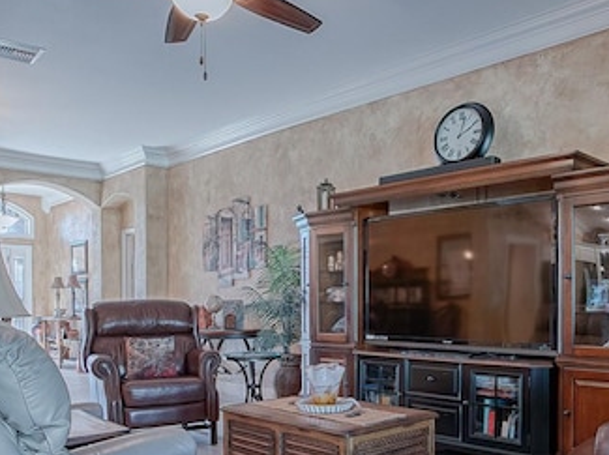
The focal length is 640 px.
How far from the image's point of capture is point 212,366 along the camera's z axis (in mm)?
4851

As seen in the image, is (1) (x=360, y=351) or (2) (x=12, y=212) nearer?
(1) (x=360, y=351)

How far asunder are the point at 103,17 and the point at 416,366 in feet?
10.5

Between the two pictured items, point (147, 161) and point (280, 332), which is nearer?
point (280, 332)

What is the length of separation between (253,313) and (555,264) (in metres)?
3.77

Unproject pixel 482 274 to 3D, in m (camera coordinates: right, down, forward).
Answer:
(1.22, 0.32, 4.28)

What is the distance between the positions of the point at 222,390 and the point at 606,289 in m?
4.66

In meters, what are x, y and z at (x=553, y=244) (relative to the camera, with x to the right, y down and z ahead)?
(1.56, 0.11, 3.90)

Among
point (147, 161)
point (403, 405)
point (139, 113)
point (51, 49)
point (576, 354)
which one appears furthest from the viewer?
point (147, 161)

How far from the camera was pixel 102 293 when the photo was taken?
381 inches

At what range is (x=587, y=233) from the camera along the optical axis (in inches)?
147

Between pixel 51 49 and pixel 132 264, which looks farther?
pixel 132 264

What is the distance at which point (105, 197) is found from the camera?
953cm

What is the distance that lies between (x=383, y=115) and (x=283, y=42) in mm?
1135

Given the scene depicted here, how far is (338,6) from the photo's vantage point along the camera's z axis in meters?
4.44

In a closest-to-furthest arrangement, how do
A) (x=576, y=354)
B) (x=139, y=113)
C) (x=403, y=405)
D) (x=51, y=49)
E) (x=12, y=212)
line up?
(x=576, y=354), (x=403, y=405), (x=51, y=49), (x=139, y=113), (x=12, y=212)

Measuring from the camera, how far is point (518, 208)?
4150 mm

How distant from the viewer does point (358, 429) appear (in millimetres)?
2941

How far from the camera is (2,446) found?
1365mm

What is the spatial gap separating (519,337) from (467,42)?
2.26m

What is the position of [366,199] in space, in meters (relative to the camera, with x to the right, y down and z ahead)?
(0.49, -0.20, 4.97)

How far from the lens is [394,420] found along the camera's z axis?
123 inches

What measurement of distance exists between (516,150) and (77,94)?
4.12m
